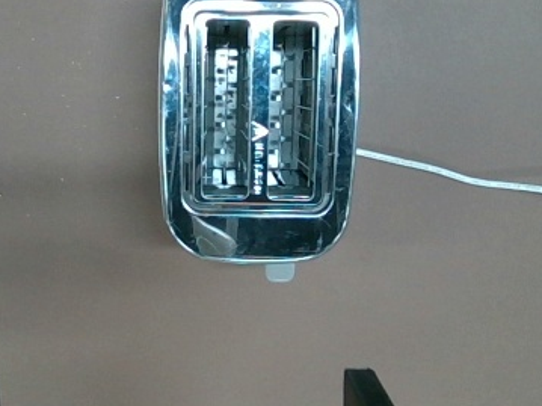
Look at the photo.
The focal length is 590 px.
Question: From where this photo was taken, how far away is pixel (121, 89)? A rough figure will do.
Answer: 0.62 m

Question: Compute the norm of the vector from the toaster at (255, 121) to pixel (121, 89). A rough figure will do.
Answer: 0.23 m

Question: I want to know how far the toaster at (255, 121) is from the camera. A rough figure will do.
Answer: 0.46 m

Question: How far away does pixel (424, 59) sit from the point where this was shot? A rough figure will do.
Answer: 0.64 m

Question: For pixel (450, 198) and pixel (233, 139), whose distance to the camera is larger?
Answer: pixel (450, 198)

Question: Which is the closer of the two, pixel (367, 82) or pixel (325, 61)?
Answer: pixel (325, 61)

